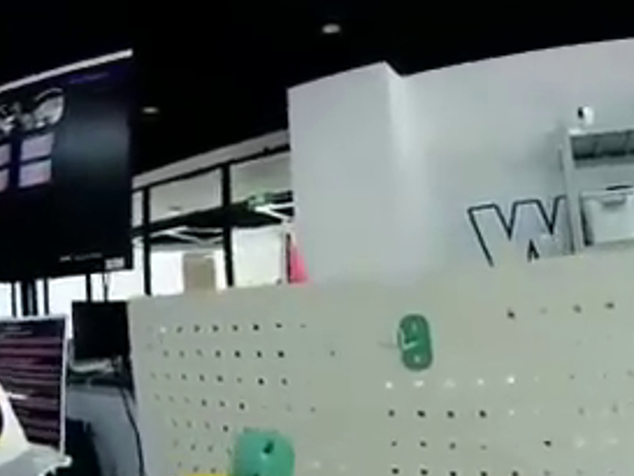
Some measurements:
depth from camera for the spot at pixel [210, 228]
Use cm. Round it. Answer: It's about 441 centimetres away.
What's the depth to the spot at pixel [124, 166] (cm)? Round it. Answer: Looks like 68 centimetres.
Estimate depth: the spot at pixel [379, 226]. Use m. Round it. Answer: Depth: 2.85 metres.
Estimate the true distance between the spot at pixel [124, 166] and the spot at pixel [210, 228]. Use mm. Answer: Around 3788 millimetres.
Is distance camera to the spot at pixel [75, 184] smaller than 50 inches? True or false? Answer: True
